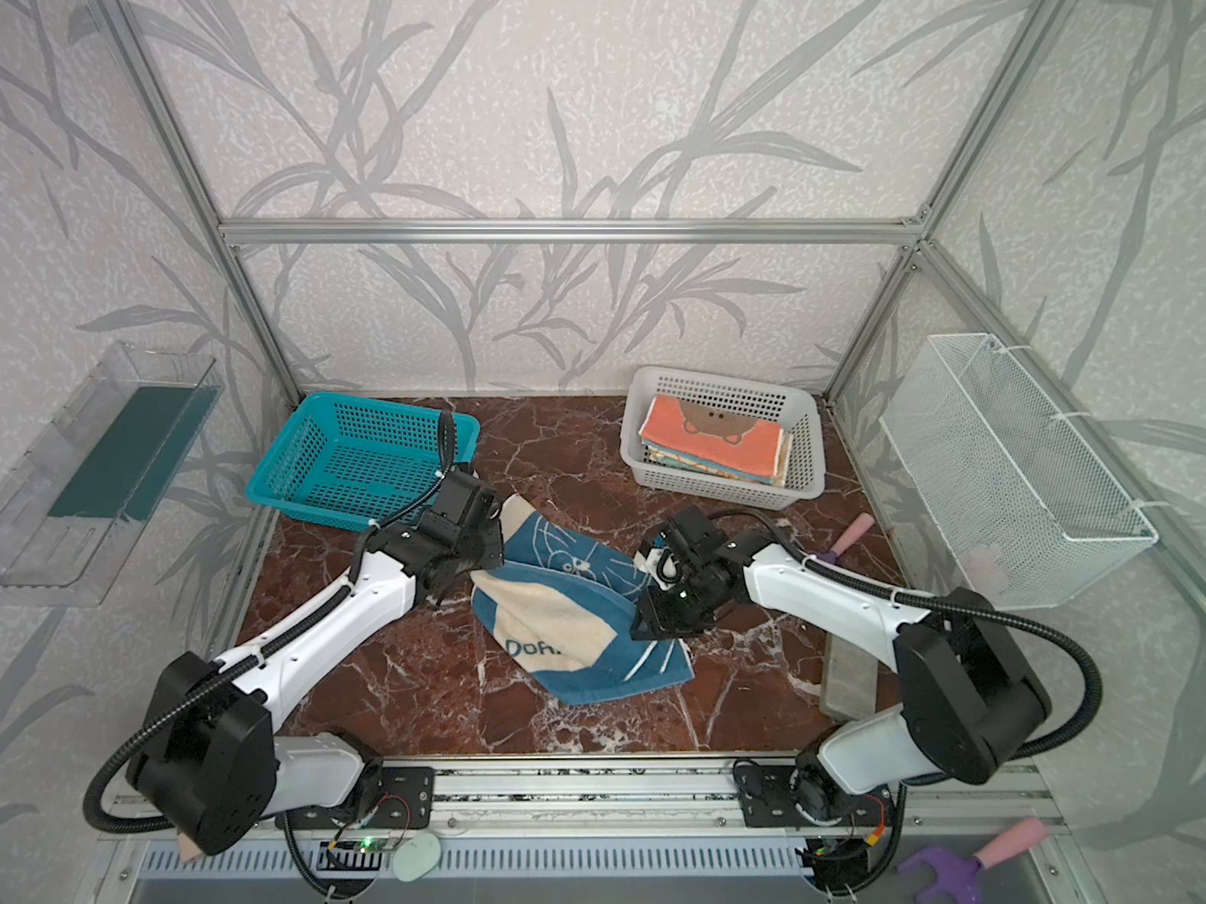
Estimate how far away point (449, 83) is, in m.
0.818
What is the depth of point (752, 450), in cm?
107.5
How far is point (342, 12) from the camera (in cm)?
75.1
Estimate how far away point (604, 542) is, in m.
1.013
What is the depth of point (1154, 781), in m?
0.635
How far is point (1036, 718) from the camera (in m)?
0.455
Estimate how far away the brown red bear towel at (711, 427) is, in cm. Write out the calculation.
Real size ≈ 27.9 cm
Edge pixels: (640, 404), (782, 450)
Apparent size = √((782 − 640)² + (450 − 404)²) = 149 px
Focal length ≈ 560 px
Depth = focal length × real size / apparent size = 560 × 27.9 / 149 = 104.9 cm
